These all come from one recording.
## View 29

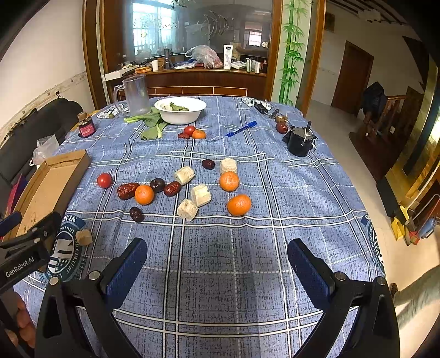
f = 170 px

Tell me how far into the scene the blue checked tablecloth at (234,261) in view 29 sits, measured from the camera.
approx. 0.209 metres

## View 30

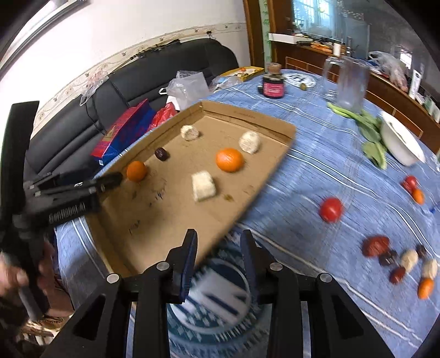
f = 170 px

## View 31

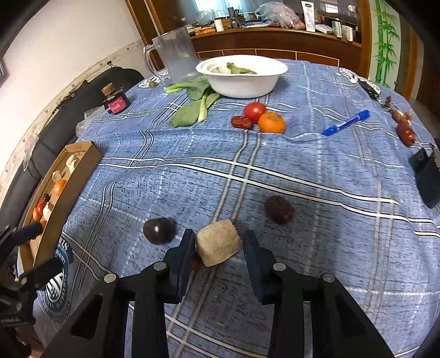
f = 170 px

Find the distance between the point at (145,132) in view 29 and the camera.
approx. 0.421 metres

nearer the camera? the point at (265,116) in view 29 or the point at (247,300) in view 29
the point at (247,300) in view 29

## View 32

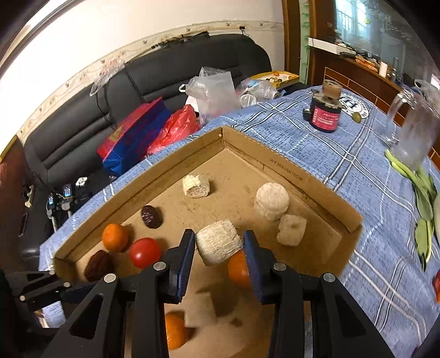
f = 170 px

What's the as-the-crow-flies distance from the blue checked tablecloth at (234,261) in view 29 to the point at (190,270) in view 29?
approx. 0.059 metres

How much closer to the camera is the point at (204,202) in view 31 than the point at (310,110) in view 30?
0.151 metres

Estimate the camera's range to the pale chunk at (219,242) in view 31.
approx. 0.111 metres

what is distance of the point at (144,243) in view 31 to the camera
approx. 0.150 metres

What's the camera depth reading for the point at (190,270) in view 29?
approx. 0.199 metres

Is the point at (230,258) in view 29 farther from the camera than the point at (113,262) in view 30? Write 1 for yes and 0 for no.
1

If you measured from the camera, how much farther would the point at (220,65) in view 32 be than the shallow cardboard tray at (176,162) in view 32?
approx. 0.606 metres

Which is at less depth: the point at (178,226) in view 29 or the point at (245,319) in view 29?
the point at (245,319) in view 29

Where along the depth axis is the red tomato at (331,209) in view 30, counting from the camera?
approx. 0.159 metres

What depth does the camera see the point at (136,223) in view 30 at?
approx. 0.206 metres

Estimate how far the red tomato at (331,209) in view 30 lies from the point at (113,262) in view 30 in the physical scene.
approx. 0.256 metres

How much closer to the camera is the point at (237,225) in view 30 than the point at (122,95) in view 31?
0.158 metres

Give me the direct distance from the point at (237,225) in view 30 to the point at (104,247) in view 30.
approx. 0.166 metres

